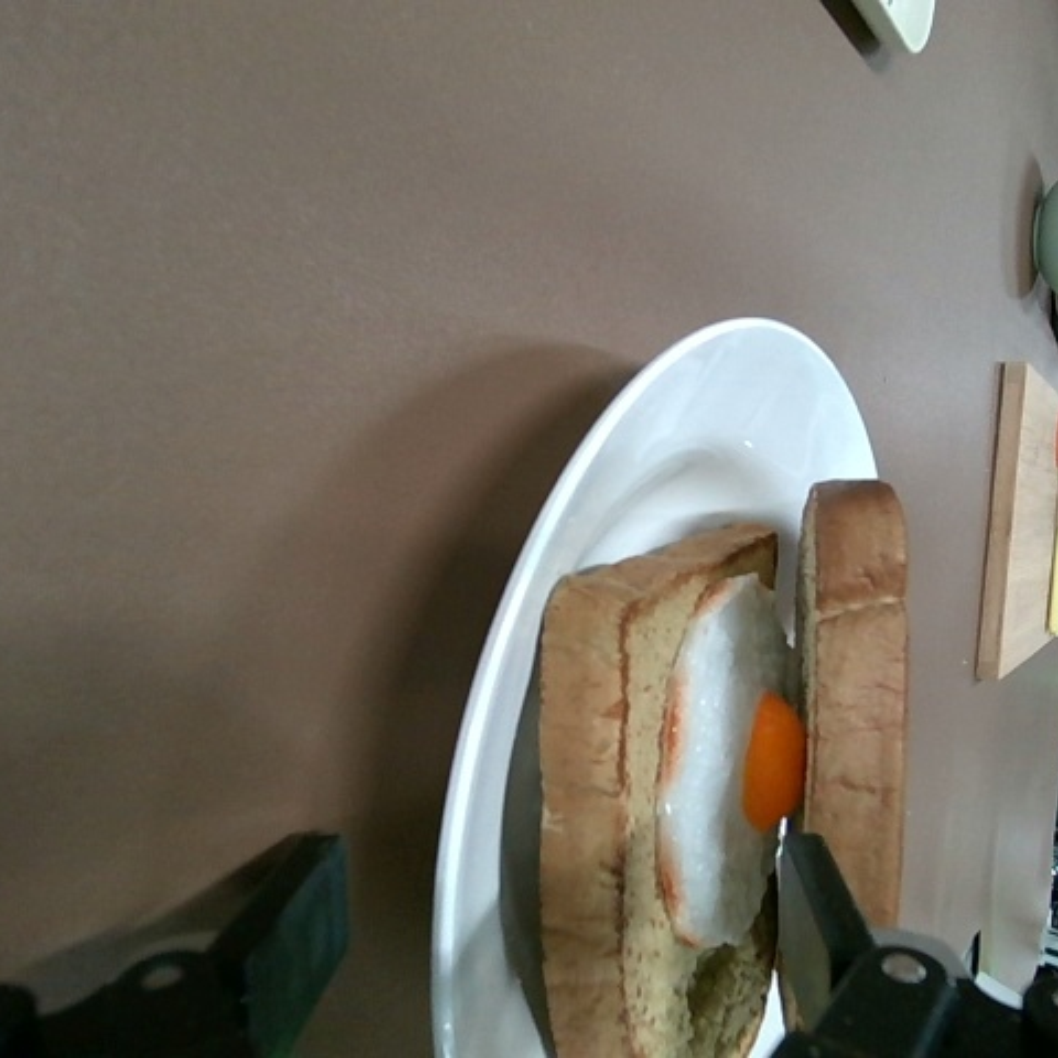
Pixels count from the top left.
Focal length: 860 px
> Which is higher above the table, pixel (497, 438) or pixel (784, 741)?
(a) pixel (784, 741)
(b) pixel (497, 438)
(a)
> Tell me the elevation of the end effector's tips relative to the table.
0.026 m.
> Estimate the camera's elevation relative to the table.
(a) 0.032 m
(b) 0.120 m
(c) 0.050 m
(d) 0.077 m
(b)
